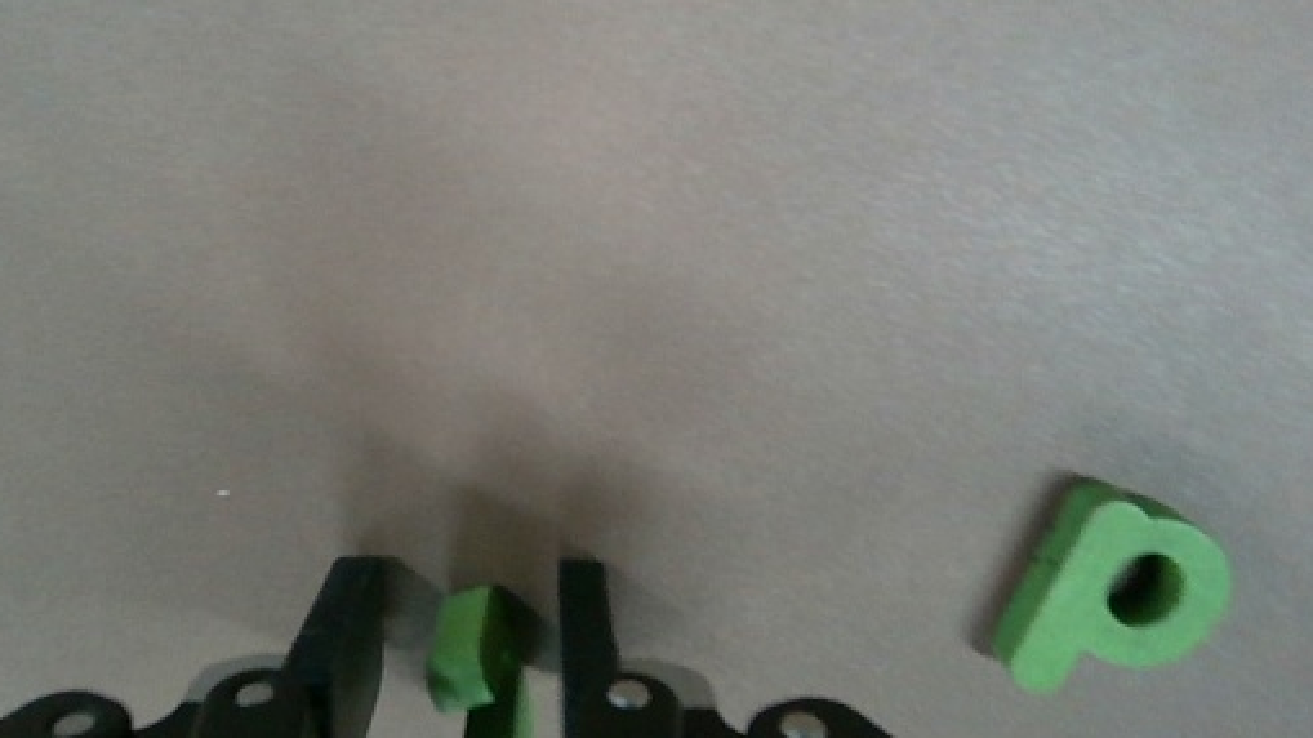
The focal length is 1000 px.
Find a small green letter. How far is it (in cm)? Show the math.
Pixel: (1123, 587)
Opposite edges: (1033, 563), (1191, 650)
Span in pixels = sqrt((1191 - 1033)^2 + (650 - 563)^2) = 180 px
Actual span: about 2.5 cm
Distance = focal length * actual span / span in pixels = 1000 * 2.5 / 180 = 13.9 cm
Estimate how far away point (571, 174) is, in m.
0.143
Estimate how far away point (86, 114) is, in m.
0.145
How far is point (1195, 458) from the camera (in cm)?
14.6
